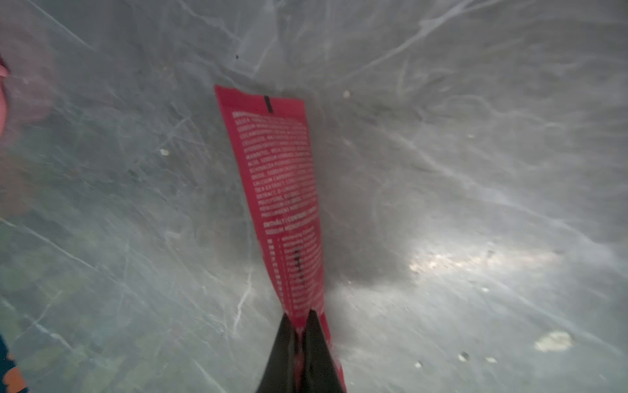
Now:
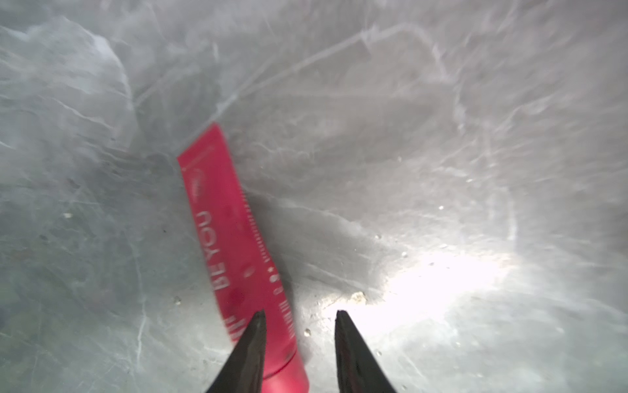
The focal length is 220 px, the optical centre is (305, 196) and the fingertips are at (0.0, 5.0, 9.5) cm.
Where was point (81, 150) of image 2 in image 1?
[188, 67]
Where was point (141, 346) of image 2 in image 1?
[240, 314]
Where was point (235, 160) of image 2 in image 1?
[426, 118]
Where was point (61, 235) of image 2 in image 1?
[155, 175]
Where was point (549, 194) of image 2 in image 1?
out of view
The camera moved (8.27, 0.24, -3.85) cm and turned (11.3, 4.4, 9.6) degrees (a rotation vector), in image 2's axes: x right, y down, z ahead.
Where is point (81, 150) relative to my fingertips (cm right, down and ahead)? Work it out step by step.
Same point in image 1: (188, 67)
Lens distortion: small
With the camera's turn undone = (188, 67) rotated by (-11.3, -4.4, -9.6) degrees = (160, 136)
Shift in x = 160 - 81 = 79 px
Pixels from centre = 160 - 305 = -145 px
Depth = (focal length * move right - pixels from centre * move ahead) / shift = (220 * 8.27 - (-145) * (-3.85)) / 79 = (1819.4 - 558.25) / 79 = 1261.15 / 79 = 16.0 cm
Right of the camera: about -16.4 cm
Down from the camera: about -3.2 cm
From the fingertips = (right, down, depth) - fingertips = (-16.4, -3.2, 16.0) - (0.0, 5.0, 9.5) = (-16.4, -8.2, 6.5) cm
Would closing now pinch that exact spot? no
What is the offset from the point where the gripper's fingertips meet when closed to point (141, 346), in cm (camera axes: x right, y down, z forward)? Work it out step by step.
Same point in image 1: (240, 314)
Lens distortion: small
With the camera's turn undone = (240, 314) rotated by (-11.3, -4.4, -9.6) degrees = (238, 395)
Shift in x = 238 - 141 = 97 px
Pixels from centre = 238 - 305 = -67 px
Depth = (focal length * move right - pixels from centre * move ahead) / shift = (220 * 8.27 - (-67) * (-3.85)) / 97 = (1819.4 - 257.95) / 97 = 1561.45 / 97 = 16.1 cm
Right of the camera: about -12.1 cm
Down from the camera: about 10.3 cm
From the fingertips = (right, down, depth) - fingertips = (-12.1, 10.3, 16.1) - (0.0, 5.0, 9.5) = (-12.1, 5.3, 6.6) cm
Would closing now pinch that exact spot? no
